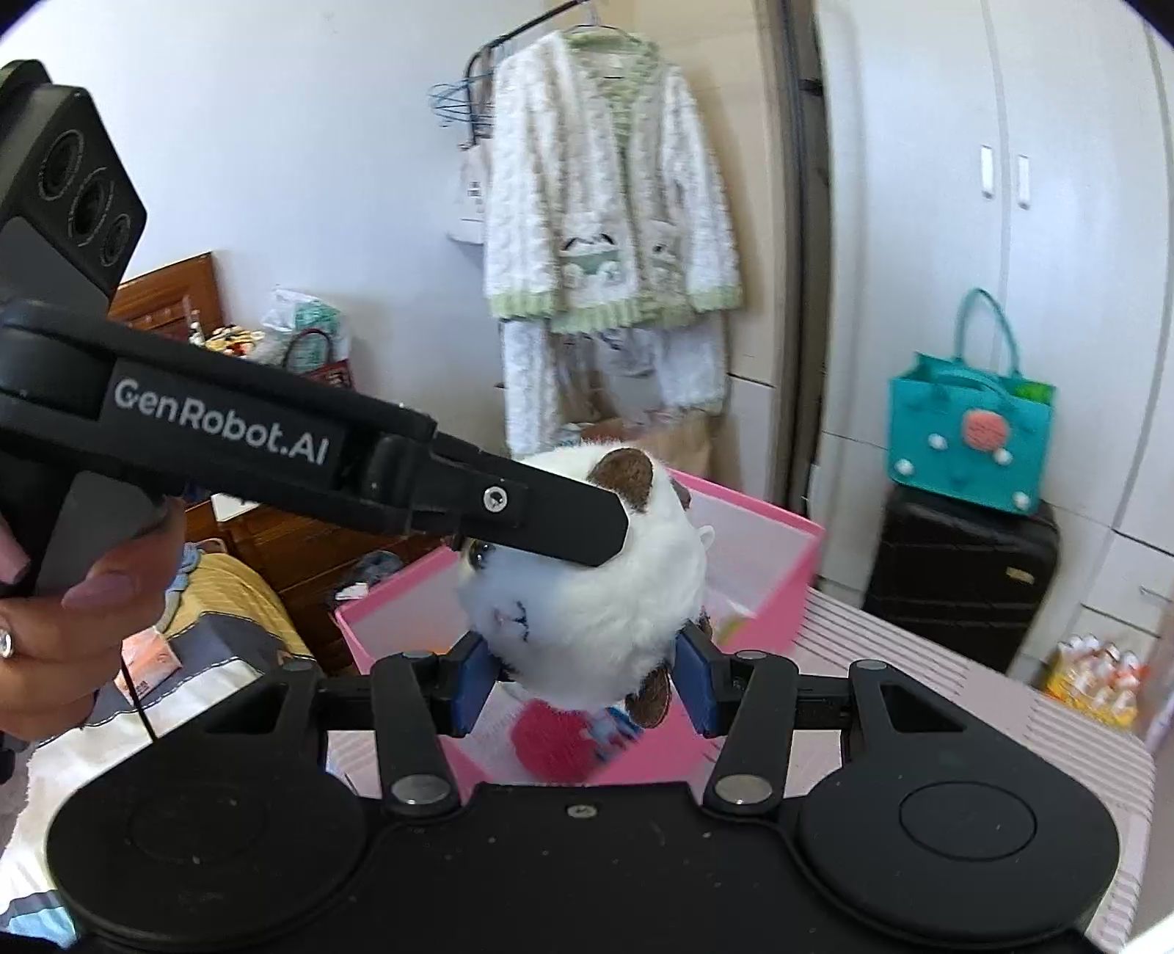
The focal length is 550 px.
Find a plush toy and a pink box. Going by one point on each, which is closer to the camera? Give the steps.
Plush toy: at (588, 637), depth ≈ 12.2 cm
Pink box: at (764, 551), depth ≈ 41.8 cm
Compare the depths: 12.2 < 41.8
Closer to the camera: plush toy
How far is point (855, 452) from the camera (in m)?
1.074
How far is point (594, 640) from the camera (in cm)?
12.3
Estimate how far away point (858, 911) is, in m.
0.036
